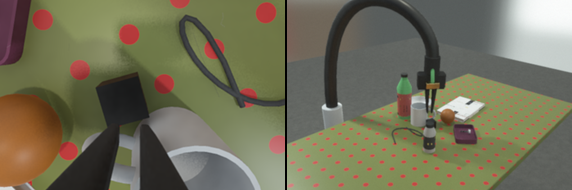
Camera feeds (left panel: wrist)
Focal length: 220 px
Question: am I lined up on the mug to within 3 centimeters
Reply YES or NO.
Answer: NO

Question: lateral offset of the cube from the gripper fingers? Reply in plain English.
Answer: Compared with the fingertips, the cube sits off to the side by 0.6 centimeters to the left.

Question: find the forward offset of the mug from the fingertips along the gripper's axis
Reply in plain English.
Answer: In the gripper's forward direction, the gap from the tips to the mug measures 6.3 centimeters.

Question: Estimate the vertical offset, in the gripper frame, from the end-effector axis to the cube. Reply in plain English.
Answer: Seen from the wrist camera, the cube sits off the gripper axis vertically, at 1.6 centimeters up.

Question: Teleop check — nudging the hand 2 centimeters forward, would it still be short of the cube? Reply YES or NO.
Answer: YES

